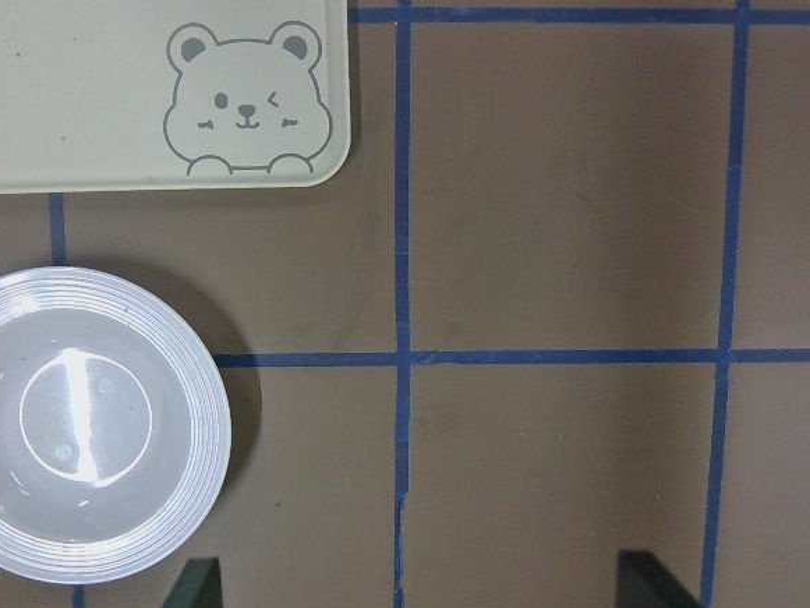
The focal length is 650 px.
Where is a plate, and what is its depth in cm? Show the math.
Location: (74, 417)
Opposite edges: (73, 268), (73, 582)
Size in pixels = 582 - 268 = 314 px
Real size ≈ 22.3 cm
Depth = focal length × real size / size in pixels = 650 × 22.3 / 314 = 46.2 cm
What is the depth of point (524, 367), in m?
0.477
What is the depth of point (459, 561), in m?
0.497
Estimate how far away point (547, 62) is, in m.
0.447
